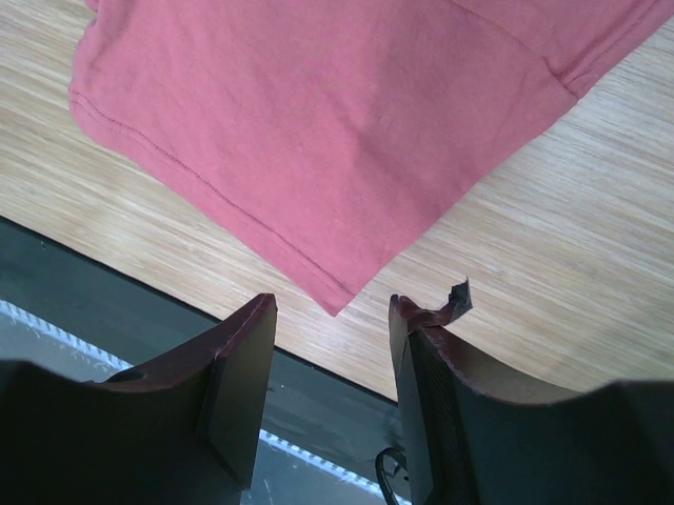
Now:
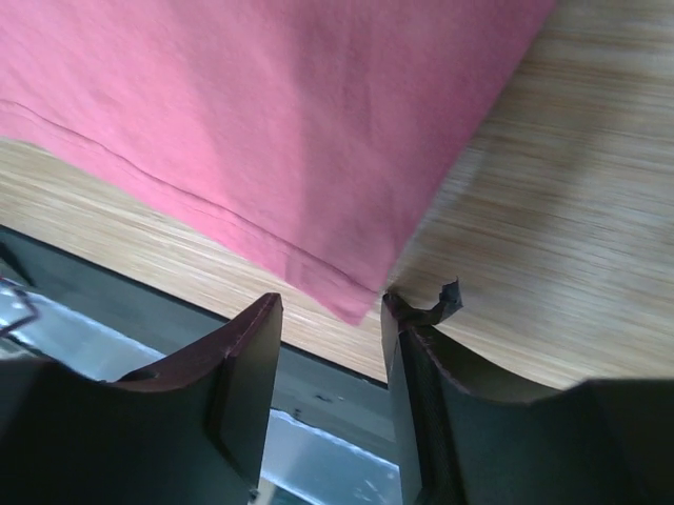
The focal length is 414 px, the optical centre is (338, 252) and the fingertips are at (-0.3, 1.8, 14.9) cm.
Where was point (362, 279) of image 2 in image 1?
[351, 283]
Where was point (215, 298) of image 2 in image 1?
[210, 295]
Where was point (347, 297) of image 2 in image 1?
[336, 297]
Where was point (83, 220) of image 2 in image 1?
[112, 218]
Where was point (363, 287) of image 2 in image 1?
[349, 289]
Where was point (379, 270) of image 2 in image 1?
[365, 279]
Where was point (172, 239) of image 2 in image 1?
[202, 245]
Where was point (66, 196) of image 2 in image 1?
[112, 198]
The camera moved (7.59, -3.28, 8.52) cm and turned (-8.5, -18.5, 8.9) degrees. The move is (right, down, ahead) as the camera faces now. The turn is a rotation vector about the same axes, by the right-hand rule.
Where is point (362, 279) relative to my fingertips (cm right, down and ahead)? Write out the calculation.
Match in image 1: (351, 283)
Lens distortion: small
With the camera's turn undone = (351, 283) rotated by (8.5, 18.5, -8.9) degrees = (491, 208)
Disparity in x = 491 − 362 = 129 px
Pixels from centre = 491 − 338 = 153 px
Depth = (focal length × move right − pixels from centre × move ahead) / disparity = (414 × 7.59 − 153 × 8.52) / 129 = (3142.26 − 1303.56) / 129 = 1838.7 / 129 = 14.3 cm
Right of the camera = (x − centre x) × depth / focal length = (362 − 338) × 14.3 / 414 = 0.8 cm
Down from the camera = (y − centre y) × depth / focal length = (279 − 252) × 14.3 / 414 = 0.9 cm
Offset = (right, down, depth) − fingertips = (0.8, 0.9, 14.3) − (-0.3, 1.8, 14.9) = (1.1, -0.9, -0.6) cm
Is that point where the fingertips would close? maybe
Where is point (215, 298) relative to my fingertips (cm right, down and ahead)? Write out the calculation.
Match in image 1: (210, 295)
Lens distortion: small
With the camera's turn undone = (210, 295) rotated by (8.5, 18.5, -8.9) degrees = (351, 241)
Disparity in x = 351 − 215 = 136 px
Pixels from centre = 351 − 338 = 13 px
Depth = (focal length × move right − pixels from centre × move ahead) / disparity = (414 × 7.59 − 13 × 8.52) / 136 = (3142.26 − 110.76) / 136 = 3031.5 / 136 = 22.3 cm
Right of the camera = (x − centre x) × depth / focal length = (215 − 338) × 22.3 / 414 = -6.6 cm
Down from the camera = (y − centre y) × depth / focal length = (298 − 252) × 22.3 / 414 = 2.5 cm
Offset = (right, down, depth) − fingertips = (-6.6, 2.5, 22.3) − (-0.3, 1.8, 14.9) = (-6.3, 0.7, 7.4) cm
Is that point where the fingertips would close? no
